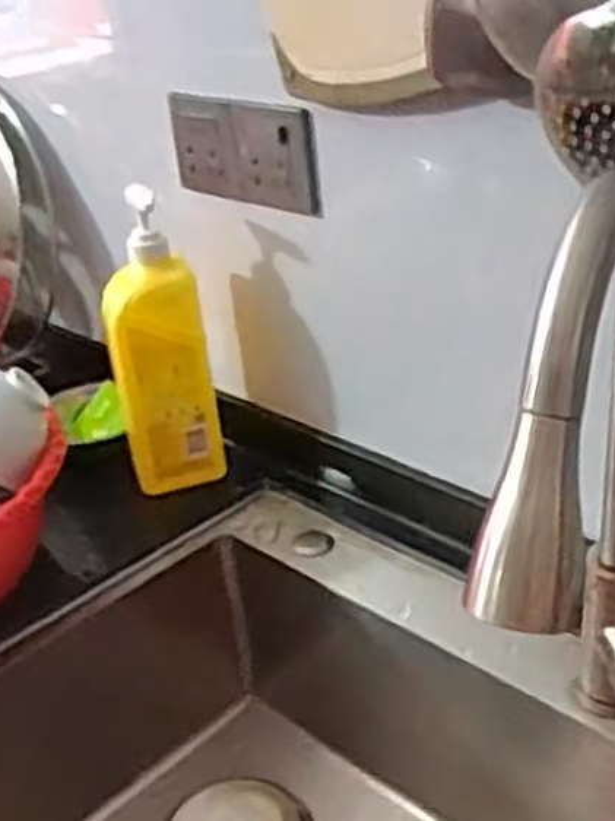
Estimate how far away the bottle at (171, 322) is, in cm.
95.1
